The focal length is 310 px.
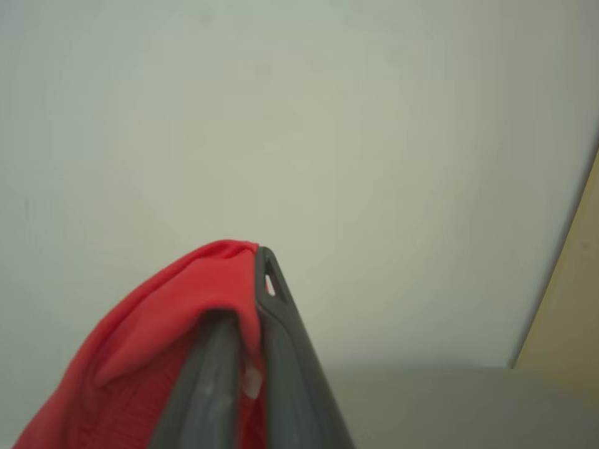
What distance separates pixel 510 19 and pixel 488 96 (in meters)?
0.154

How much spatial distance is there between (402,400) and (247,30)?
72.2 cm

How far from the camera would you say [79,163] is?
0.476 meters

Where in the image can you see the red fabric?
[145,356]

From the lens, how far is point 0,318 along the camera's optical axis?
1.521 ft

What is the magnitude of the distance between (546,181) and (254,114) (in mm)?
769

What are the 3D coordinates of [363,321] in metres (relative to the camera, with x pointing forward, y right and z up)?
(0.737, 0.154, -0.234)

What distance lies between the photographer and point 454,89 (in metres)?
0.674

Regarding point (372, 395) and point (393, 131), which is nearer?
point (372, 395)

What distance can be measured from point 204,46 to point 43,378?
68.5cm

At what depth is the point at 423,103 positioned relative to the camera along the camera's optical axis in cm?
66.0

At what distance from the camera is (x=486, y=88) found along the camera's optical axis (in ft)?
2.280

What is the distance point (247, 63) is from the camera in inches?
21.22

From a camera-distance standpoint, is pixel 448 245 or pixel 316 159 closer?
pixel 316 159

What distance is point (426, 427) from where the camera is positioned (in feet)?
1.659

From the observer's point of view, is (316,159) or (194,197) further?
(316,159)

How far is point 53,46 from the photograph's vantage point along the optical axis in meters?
0.435

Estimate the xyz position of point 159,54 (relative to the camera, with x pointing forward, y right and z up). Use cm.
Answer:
(48.9, -22.8, 27.9)
